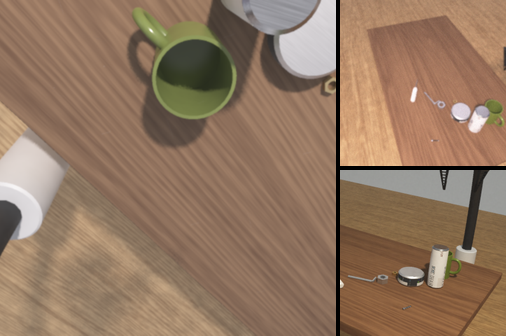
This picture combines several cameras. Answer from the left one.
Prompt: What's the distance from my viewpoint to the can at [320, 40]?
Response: It's 33.0 cm away.

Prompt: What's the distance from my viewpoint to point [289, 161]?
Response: It's 43.4 cm away.

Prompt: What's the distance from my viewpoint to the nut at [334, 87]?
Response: It's 38.3 cm away.

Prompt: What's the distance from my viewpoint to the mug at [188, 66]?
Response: It's 37.3 cm away.

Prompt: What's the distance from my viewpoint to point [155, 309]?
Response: It's 147.0 cm away.

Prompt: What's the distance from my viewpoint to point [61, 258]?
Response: It's 132.3 cm away.

